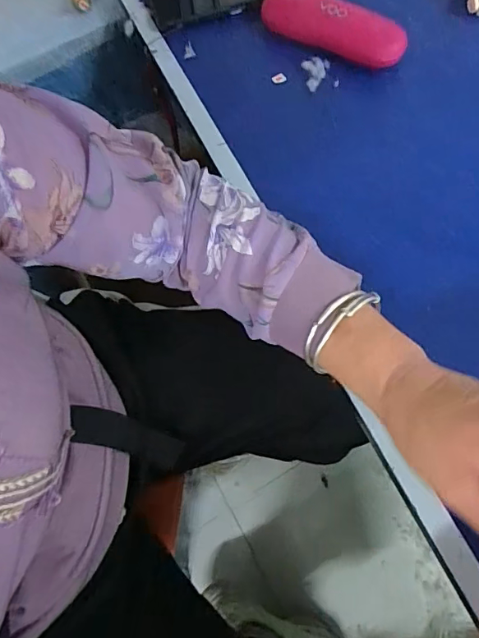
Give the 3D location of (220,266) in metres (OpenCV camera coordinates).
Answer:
(-0.013, -0.040, 0.352)

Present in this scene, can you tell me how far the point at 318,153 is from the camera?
17.22 inches

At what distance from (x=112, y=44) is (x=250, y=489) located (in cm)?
71.7

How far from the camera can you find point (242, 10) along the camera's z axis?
48.5 centimetres

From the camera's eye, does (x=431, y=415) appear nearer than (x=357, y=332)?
Yes

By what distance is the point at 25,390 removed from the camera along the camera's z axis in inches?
11.56

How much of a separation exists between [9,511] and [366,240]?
32.2 cm

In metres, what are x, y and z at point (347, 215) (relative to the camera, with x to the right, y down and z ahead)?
(0.097, -0.093, 0.416)

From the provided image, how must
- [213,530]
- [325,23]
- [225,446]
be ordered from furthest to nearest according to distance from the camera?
[213,530] → [225,446] → [325,23]

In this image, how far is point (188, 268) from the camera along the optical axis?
0.367 m

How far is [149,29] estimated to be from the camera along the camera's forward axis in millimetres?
498

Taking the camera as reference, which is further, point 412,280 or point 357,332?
point 412,280

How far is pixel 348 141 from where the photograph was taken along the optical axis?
1.433 feet

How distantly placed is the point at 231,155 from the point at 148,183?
0.156 meters

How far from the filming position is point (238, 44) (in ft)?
1.584

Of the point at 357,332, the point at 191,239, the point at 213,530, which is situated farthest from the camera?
the point at 213,530

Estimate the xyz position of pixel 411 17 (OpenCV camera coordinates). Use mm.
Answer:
(178, -312, 470)

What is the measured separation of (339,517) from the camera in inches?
32.69

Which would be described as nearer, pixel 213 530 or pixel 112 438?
pixel 112 438

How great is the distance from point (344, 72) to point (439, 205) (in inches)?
6.75

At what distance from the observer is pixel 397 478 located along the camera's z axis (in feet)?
1.077

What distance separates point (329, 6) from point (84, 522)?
1.696 feet

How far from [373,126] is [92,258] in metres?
0.292
